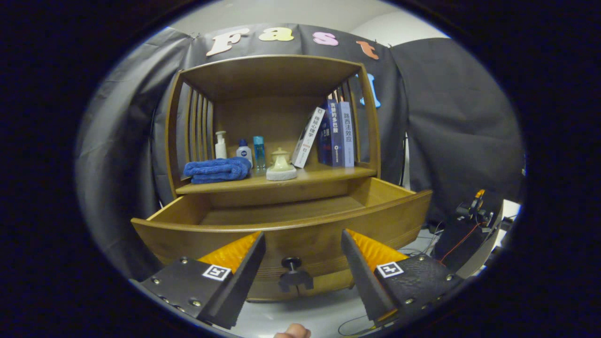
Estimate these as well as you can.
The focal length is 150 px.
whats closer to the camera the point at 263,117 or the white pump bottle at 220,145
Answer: the white pump bottle at 220,145
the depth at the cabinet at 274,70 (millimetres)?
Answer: 371 mm
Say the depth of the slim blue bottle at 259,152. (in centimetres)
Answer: 56.2 cm
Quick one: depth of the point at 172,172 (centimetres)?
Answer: 27.6 cm
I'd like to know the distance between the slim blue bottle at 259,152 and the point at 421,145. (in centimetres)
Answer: 104.2 cm
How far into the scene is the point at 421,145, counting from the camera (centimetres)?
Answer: 84.0 cm
